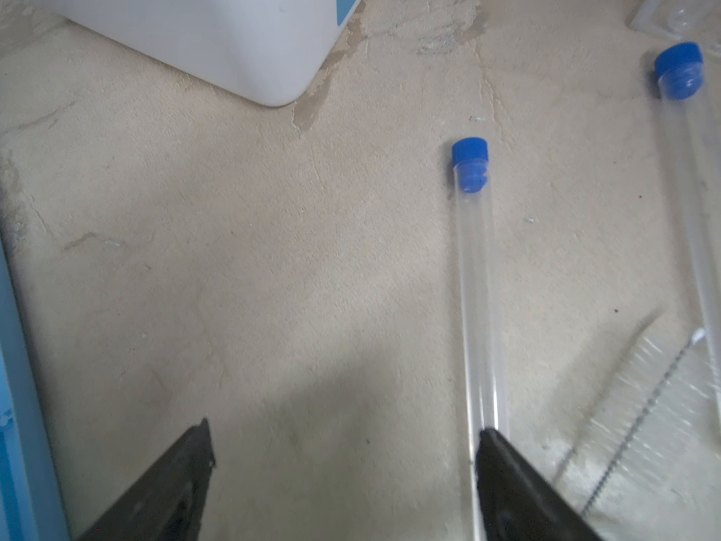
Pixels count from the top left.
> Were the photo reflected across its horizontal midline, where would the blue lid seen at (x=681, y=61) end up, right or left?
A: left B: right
B
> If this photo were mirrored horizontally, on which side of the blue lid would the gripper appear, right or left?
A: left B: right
B
